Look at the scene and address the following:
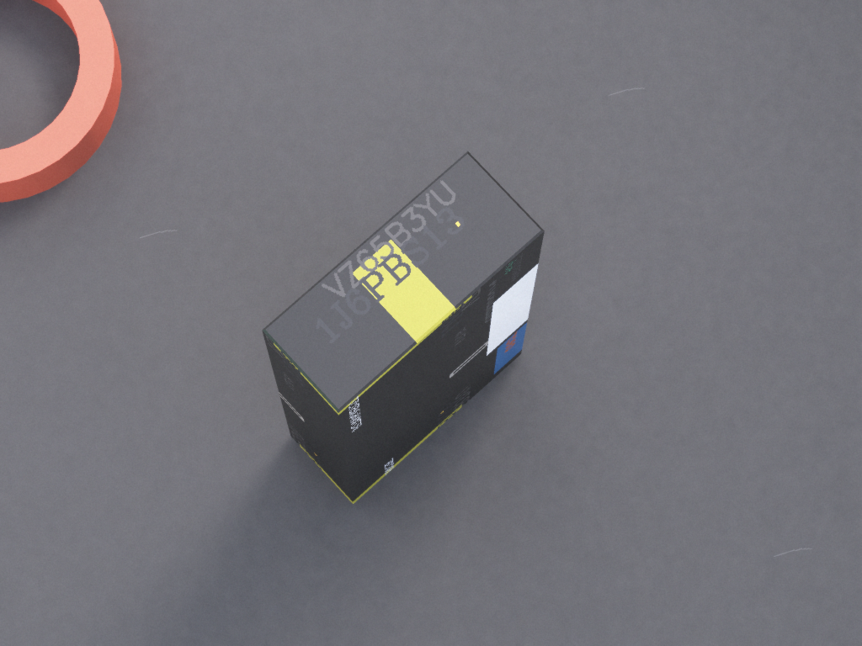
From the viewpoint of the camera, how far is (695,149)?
3.096ft

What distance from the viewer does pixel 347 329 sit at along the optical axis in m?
0.744

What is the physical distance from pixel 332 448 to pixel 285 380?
4.5 centimetres

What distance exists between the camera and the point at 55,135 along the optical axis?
3.013 feet

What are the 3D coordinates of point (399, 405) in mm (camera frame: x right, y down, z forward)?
(-11, 29, 810)

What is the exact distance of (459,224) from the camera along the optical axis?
0.752 metres

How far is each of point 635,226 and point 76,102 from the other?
0.748 ft

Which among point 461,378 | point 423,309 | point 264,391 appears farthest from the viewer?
point 264,391

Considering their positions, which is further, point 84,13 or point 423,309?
point 84,13

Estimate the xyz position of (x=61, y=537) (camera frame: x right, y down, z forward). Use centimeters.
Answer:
(-14.3, 8.3, 90.4)

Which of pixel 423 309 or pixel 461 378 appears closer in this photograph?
pixel 423 309

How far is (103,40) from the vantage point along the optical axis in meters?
0.928

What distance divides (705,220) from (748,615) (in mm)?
159

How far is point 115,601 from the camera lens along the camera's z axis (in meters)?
0.898

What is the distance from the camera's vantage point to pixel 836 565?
90.3 cm

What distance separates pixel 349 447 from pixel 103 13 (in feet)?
0.768

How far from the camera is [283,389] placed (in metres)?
0.816
